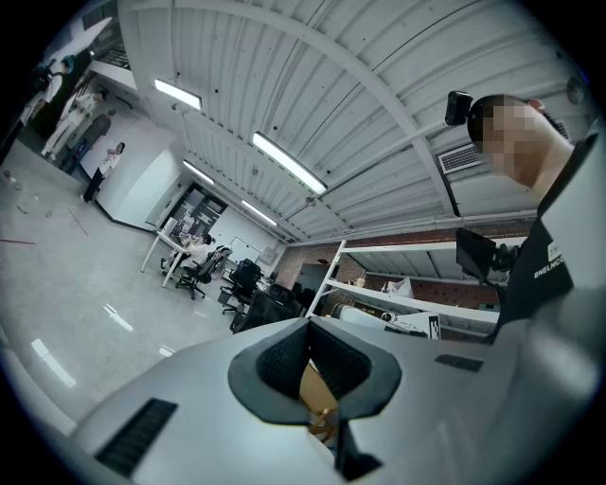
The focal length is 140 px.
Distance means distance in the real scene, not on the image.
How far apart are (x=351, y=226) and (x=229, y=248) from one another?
259.7 cm

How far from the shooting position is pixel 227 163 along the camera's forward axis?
9.902 ft

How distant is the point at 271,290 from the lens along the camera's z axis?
1.386 metres

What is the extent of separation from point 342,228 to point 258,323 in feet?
7.928

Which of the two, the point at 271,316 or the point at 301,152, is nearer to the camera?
the point at 271,316

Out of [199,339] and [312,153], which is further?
[312,153]

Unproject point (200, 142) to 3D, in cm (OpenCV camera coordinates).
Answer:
(-258.0, -248.4, 257.3)

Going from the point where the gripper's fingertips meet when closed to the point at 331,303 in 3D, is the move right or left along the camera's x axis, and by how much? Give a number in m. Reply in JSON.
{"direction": "right", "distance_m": 0.391}

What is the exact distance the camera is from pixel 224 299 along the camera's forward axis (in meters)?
2.821

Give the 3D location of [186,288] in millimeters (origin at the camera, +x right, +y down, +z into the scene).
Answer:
(-2398, 895, 2295)

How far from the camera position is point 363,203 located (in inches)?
89.58

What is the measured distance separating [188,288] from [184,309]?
2.961 feet

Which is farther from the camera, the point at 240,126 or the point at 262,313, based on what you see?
the point at 240,126

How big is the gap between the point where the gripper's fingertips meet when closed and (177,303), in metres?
2.664

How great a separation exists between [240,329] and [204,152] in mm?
4193

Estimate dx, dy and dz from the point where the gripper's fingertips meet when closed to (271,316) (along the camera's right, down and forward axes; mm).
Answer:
(-350, 673, 1195)

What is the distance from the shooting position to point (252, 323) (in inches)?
49.36

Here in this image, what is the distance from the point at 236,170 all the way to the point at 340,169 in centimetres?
274.0

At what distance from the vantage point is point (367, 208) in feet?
7.660

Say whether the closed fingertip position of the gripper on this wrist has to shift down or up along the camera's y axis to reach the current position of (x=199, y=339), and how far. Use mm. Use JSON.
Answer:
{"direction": "down", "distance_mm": 1113}

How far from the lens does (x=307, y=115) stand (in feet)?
4.400

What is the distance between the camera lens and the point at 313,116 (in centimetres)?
133.9

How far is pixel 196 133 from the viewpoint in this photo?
7.449ft

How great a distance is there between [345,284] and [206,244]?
8.487 ft

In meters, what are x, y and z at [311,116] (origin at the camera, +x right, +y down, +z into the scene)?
(0.062, -1.501, 1.339)
